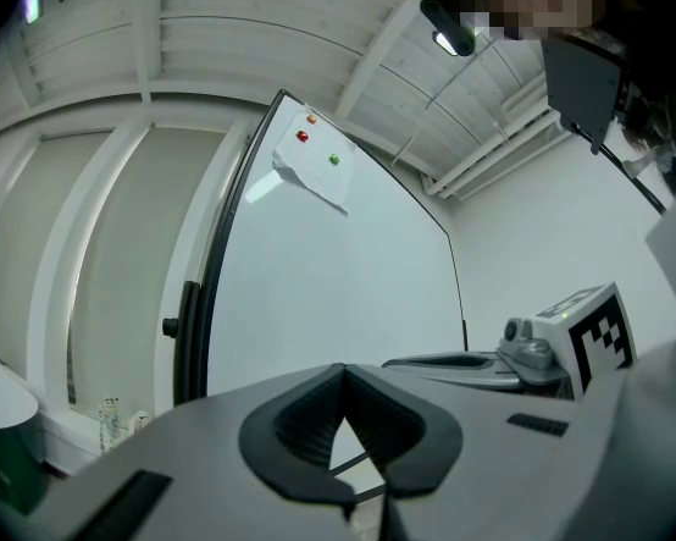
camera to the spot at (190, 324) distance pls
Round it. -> 0.18 m
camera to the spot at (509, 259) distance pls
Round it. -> 1.35 m
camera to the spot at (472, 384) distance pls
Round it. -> 0.09 m
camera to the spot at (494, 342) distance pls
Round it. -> 1.32 m
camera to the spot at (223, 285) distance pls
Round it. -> 0.23 m
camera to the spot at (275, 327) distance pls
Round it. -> 0.26 m
